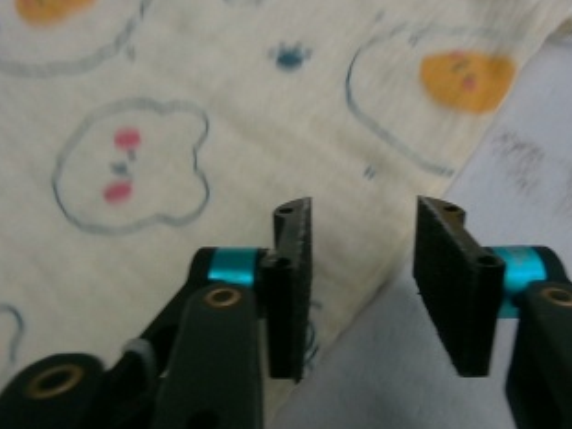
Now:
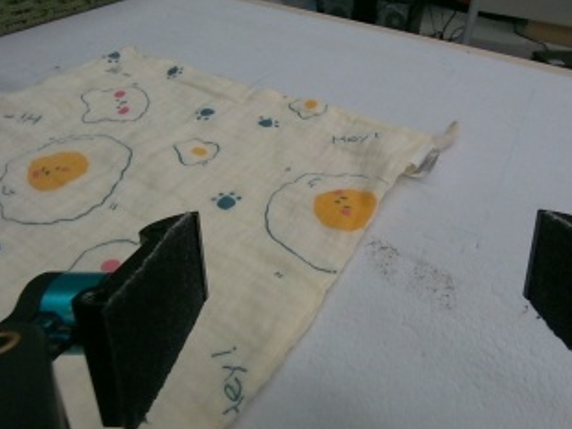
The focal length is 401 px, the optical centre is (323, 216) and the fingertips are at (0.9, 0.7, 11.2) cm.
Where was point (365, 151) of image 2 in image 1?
out of view
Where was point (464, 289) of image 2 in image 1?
out of view
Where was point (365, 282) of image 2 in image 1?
[493, 195]
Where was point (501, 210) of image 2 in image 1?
out of view
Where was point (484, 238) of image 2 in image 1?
out of view
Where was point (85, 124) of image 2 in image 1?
out of view
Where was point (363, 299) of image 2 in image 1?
[491, 220]
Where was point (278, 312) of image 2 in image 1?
[369, 227]
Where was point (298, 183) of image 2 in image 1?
[395, 37]
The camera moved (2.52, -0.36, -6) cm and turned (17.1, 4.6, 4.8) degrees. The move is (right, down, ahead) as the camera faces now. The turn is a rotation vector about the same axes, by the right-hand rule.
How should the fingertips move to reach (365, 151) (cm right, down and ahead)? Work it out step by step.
Same point in image 1: out of view, so can't triangulate
Depth ≈ 26.5 cm
Right of the camera = (x - centre x) · depth / focal length = (365 - 323) · 26.5 / 401 = 2.8 cm
Down from the camera = (y - centre y) · depth / focal length = (151 - 216) · 26.5 / 401 = -4.3 cm
From the fingertips = (right, down, depth) - fingertips = (2.8, -4.3, 26.5) - (0.9, 0.7, 11.2) = (1.9, -5.0, 15.3) cm
Between the fingers? no
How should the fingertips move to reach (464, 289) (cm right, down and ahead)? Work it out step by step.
Same point in image 1: out of view, so can't triangulate
Depth ≈ 18.6 cm
Right of the camera = (x - centre x) · depth / focal length = (464 - 323) · 18.6 / 401 = 6.5 cm
Down from the camera = (y - centre y) · depth / focal length = (289 - 216) · 18.6 / 401 = 3.4 cm
From the fingertips = (right, down, depth) - fingertips = (6.5, 3.4, 18.6) - (0.9, 0.7, 11.2) = (5.6, 2.7, 7.4) cm
Between the fingers? no
